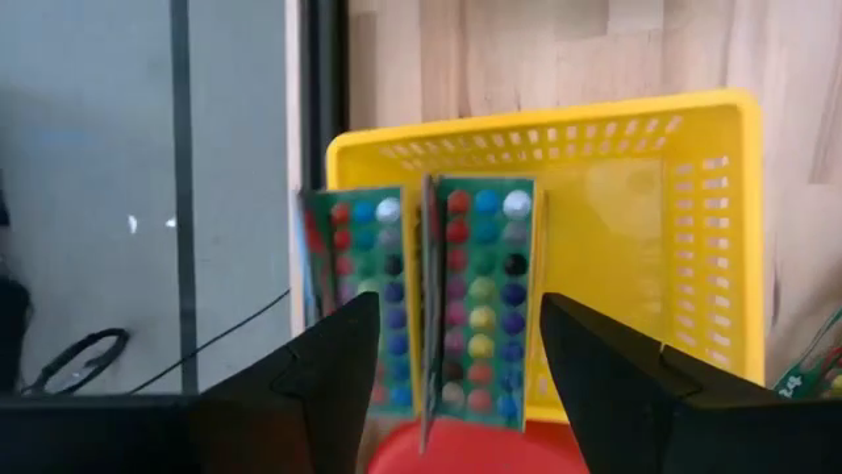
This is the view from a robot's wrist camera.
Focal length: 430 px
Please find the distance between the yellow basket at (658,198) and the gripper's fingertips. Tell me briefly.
Straight-line range from the fingertips to the yellow basket at (658,198): 0.132 m.

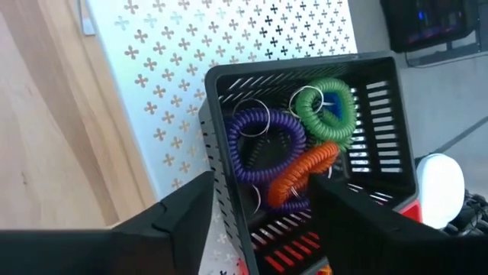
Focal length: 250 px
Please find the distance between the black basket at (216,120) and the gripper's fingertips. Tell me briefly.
Straight-line range from the fingertips to the black basket at (216,120): 0.035 m.

